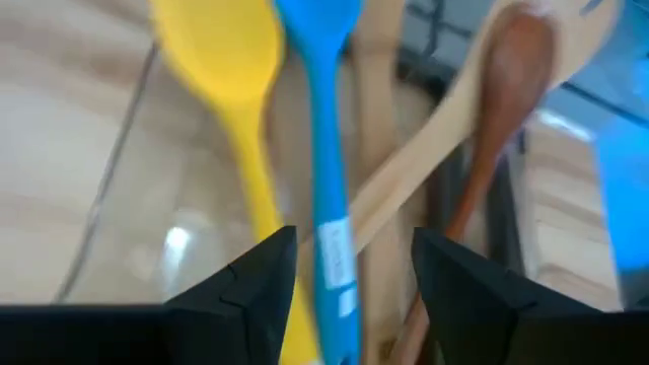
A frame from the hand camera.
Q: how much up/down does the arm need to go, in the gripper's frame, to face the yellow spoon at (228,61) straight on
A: 5.5 centimetres up
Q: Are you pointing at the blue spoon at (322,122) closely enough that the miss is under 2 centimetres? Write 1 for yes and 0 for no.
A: 0
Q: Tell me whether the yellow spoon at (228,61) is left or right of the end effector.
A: left
